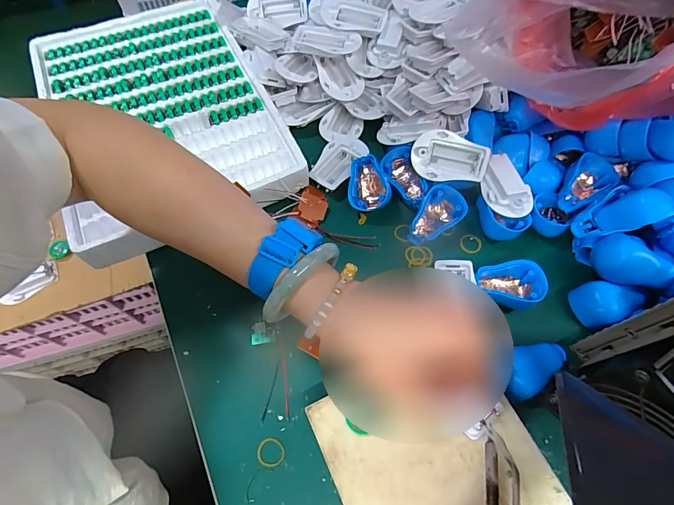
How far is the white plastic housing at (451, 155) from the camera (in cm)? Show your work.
Edges: (410, 155), (490, 155)
Actual size: about 8.9 cm
Size in the image = 490 - 410 = 80 px
Focal length: about 380 px
Depth = focal length * actual size / size in the image = 380 * 8.9 / 80 = 42.3 cm
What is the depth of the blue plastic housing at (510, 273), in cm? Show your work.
Edges: (477, 283), (548, 284)
Actual size: about 7.1 cm
Size in the image = sqrt((548 - 477)^2 + (284 - 283)^2) = 71 px
Depth = focal length * actual size / size in the image = 380 * 7.1 / 71 = 38.0 cm
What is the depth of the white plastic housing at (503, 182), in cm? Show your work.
Edges: (489, 158), (529, 213)
Actual size: about 7.4 cm
Size in the image = sqrt((529 - 489)^2 + (213 - 158)^2) = 68 px
Depth = focal length * actual size / size in the image = 380 * 7.4 / 68 = 41.4 cm
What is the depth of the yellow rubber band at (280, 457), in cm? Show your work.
Edges: (271, 437), (271, 468)
Actual size: about 2.7 cm
Size in the image = 468 - 437 = 31 px
Depth = focal length * actual size / size in the image = 380 * 2.7 / 31 = 33.1 cm
